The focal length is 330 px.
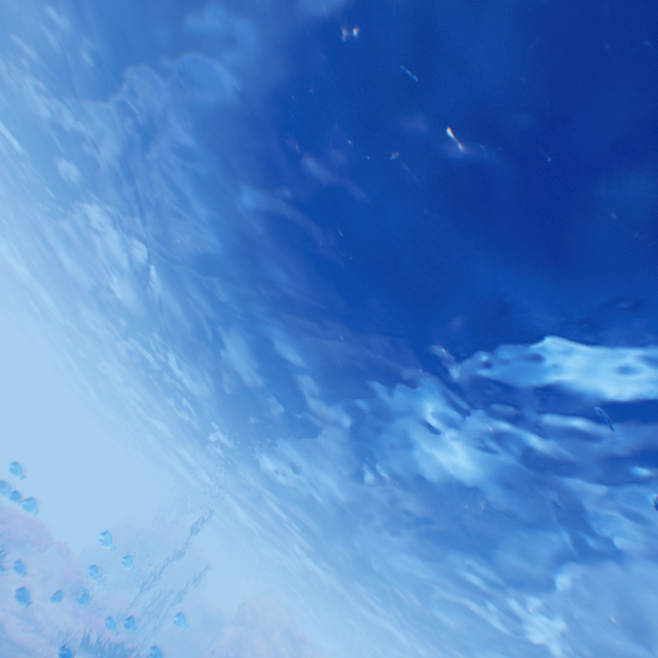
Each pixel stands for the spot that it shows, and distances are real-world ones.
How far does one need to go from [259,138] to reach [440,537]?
1624 centimetres

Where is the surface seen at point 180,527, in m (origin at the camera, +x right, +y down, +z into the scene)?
(-18.15, 24.30, 40.19)

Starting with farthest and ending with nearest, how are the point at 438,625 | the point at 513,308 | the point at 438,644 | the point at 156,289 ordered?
the point at 438,644, the point at 438,625, the point at 156,289, the point at 513,308

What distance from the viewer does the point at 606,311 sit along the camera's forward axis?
629 cm

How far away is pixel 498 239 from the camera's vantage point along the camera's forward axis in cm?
666

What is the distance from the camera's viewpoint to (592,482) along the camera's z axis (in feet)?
27.7

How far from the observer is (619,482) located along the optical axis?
26.3 ft

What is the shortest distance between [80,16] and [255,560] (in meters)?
51.0

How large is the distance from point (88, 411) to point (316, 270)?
207ft

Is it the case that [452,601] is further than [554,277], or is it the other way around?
[452,601]

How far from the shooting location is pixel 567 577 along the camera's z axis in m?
10.9

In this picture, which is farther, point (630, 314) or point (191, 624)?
point (191, 624)

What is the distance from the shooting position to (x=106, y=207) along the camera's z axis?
15.0 meters

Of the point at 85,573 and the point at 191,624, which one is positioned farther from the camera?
the point at 191,624

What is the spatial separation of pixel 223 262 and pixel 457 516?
13.1m

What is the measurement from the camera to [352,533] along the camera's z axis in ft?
63.2

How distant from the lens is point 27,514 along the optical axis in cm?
2205

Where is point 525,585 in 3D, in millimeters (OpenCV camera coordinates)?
(7443, 9697, 12438)

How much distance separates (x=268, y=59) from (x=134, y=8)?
4.58 meters

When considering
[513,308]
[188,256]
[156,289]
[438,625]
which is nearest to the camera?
[513,308]

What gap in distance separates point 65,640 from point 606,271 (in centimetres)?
2274

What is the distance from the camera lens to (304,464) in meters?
17.8

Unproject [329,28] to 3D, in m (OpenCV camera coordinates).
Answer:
(0.01, -5.81, 6.35)
